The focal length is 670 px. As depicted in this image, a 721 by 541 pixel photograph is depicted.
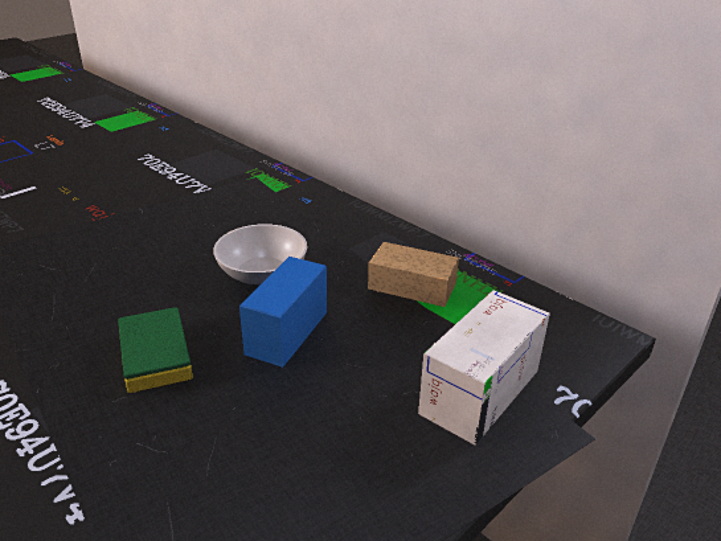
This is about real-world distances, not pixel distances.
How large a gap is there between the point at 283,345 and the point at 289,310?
3.8cm

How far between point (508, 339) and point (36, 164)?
85.9 cm

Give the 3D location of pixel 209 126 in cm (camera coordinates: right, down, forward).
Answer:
(-35.4, -33.8, 155.9)

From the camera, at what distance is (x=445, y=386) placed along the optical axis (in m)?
0.60

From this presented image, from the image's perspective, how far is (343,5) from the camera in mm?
1111

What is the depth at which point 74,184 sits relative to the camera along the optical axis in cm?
103.6

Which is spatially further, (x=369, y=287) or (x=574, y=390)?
(x=369, y=287)

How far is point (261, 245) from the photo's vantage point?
0.86 m

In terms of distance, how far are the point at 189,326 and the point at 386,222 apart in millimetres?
334

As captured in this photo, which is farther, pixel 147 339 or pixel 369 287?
pixel 369 287

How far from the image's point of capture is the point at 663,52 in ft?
2.56

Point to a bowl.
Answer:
[257,251]

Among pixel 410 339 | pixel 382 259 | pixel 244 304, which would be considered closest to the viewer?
pixel 244 304

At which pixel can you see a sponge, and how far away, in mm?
(154,349), 672 mm

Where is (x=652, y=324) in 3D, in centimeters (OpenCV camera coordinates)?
(40.7, 7.6, 93.0)

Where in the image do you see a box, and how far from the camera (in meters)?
[413, 274], 0.774 meters

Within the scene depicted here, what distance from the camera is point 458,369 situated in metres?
0.58

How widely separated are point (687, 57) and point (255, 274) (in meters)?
0.56

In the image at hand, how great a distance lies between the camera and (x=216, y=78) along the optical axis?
1.46 m

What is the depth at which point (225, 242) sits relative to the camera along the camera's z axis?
0.84 metres
